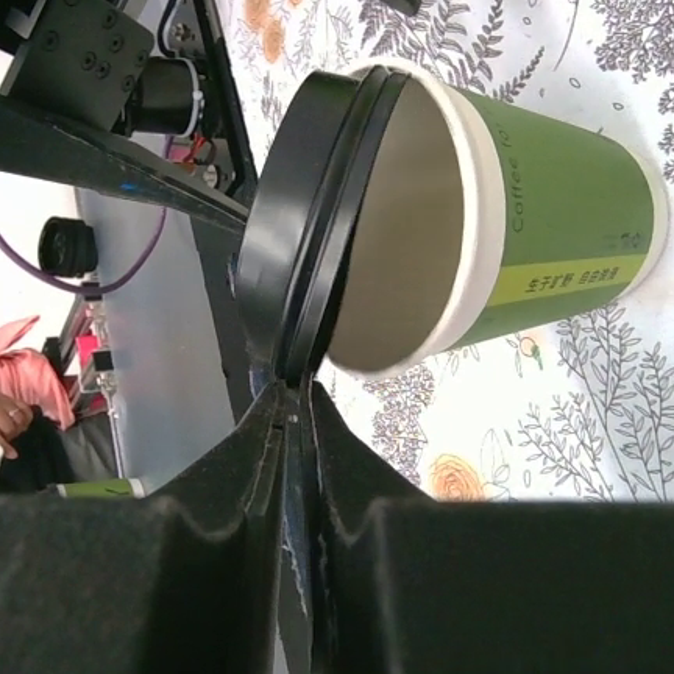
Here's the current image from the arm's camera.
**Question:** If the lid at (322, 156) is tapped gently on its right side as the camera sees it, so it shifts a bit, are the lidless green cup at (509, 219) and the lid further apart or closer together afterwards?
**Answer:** further apart

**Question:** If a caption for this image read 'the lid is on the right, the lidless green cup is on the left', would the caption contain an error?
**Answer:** yes

